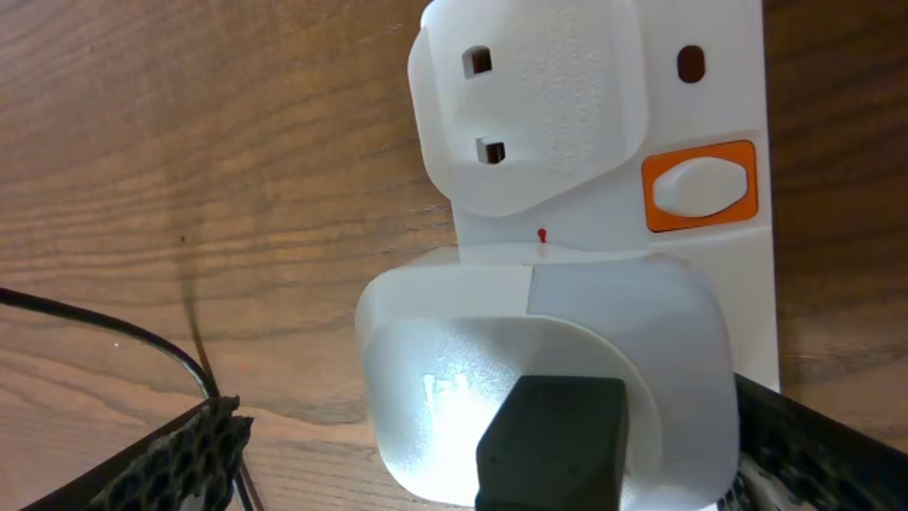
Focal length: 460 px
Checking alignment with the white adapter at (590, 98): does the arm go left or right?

I'd say right.

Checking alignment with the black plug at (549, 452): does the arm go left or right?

I'd say right.

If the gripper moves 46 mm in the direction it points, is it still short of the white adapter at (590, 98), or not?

No

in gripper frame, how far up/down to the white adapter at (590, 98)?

It's 61 mm up in the gripper's frame.

